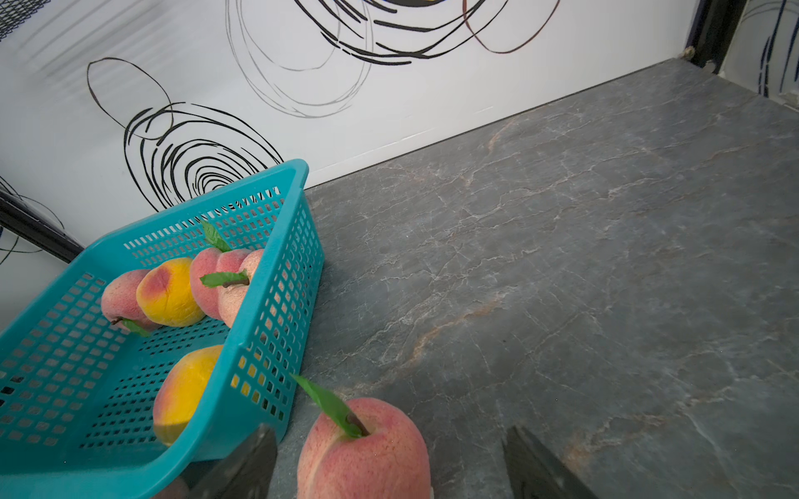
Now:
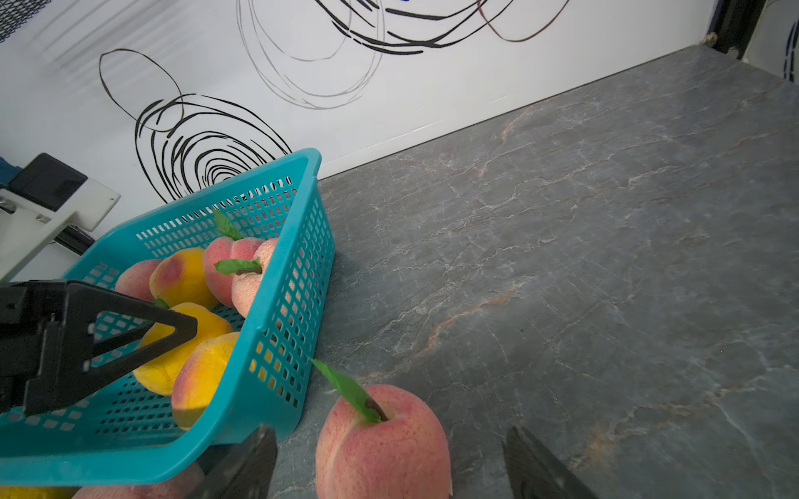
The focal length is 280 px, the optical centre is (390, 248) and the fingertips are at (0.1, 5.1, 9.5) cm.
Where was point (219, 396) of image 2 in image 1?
[200, 413]
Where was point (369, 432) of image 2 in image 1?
[348, 448]
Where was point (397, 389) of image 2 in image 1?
[380, 402]
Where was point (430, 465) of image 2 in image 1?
[408, 480]
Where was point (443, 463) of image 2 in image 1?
[422, 477]
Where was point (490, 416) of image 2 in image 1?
[472, 427]
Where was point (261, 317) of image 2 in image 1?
[244, 332]
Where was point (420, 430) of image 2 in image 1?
[399, 445]
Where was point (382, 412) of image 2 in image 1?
[363, 427]
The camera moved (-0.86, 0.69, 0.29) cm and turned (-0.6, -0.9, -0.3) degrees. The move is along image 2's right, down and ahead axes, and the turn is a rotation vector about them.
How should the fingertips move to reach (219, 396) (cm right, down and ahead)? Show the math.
Match in image 1: (200, 413)
Lens distortion: small, but non-square pixels can throw off triangulation
Depth by eye ≈ 13.4 cm
Right of the camera ≈ -8.2 cm
Down from the camera ≈ 6.7 cm
Offset = (right, down, depth) − fingertips = (-8.2, 6.7, 13.4) − (0.1, 5.1, 9.5) = (-8.3, 1.6, 3.9) cm
Between the fingers? no
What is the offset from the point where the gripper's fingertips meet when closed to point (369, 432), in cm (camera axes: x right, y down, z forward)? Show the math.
Match in image 1: (348, 448)
Lens distortion: small
Corrected for the turn = (348, 448) rotated by (0.6, 0.9, 0.3) degrees = (352, 443)
Disparity in x = 352 − 369 = -17 px
Pixels from centre = 352 − 390 = -38 px
Depth = (focal length × move right − pixels from centre × move ahead) ÷ disparity = (280 × (-0.86) − (-38) × 0.29) ÷ (-17) = (-240.8 − (-11.02)) ÷ (-17) = -229.78 ÷ (-17) = 13.5 cm
Right of the camera ≈ -1.0 cm
Down from the camera ≈ 8.3 cm
Offset = (right, down, depth) − fingertips = (-1.0, 8.3, 13.5) − (0.1, 5.1, 9.5) = (-1.1, 3.2, 4.0) cm
Between the fingers? no
